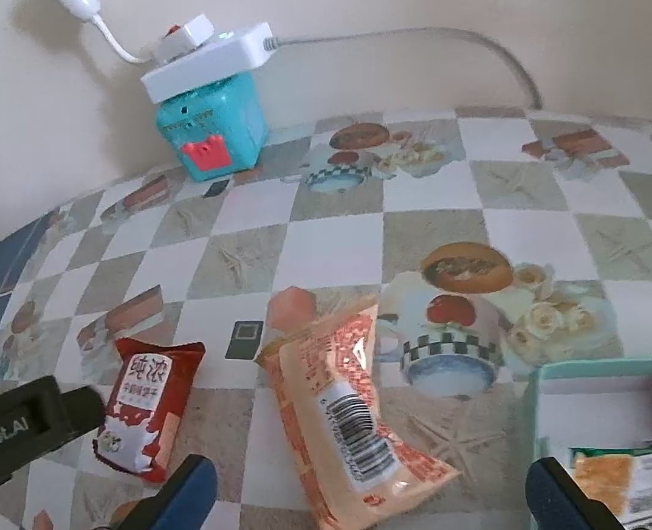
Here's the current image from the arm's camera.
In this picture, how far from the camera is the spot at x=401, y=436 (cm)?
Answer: Looks like 15.2 cm.
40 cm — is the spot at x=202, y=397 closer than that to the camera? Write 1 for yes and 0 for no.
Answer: 1
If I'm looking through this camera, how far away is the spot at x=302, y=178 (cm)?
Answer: Somewhere near 30.0 cm.
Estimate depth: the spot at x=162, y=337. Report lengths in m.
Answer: Approximately 0.227 m.
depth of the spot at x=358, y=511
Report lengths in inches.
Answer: I'd estimate 4.3 in.
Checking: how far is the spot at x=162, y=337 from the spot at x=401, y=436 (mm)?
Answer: Just about 164 mm.
